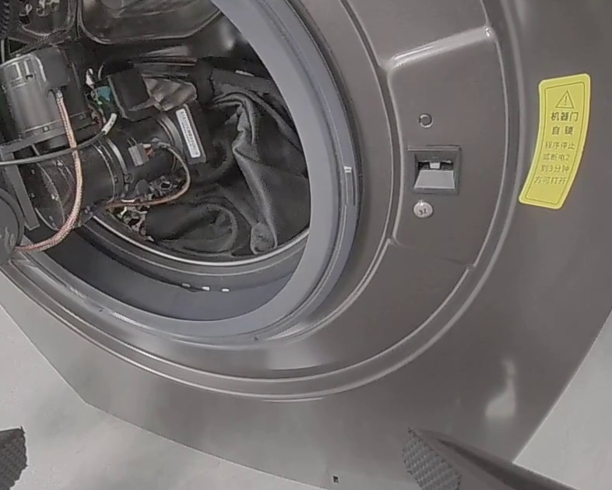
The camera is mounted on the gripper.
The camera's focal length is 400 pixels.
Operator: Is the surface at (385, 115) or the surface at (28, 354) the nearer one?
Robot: the surface at (385, 115)
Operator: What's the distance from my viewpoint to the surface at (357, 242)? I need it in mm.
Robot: roughly 206 mm
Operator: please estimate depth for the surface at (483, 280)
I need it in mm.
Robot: roughly 197 mm
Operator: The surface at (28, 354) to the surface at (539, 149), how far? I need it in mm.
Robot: roughly 909 mm
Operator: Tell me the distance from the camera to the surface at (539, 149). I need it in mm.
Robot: roughly 146 mm
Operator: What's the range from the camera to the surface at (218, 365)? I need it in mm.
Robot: roughly 337 mm
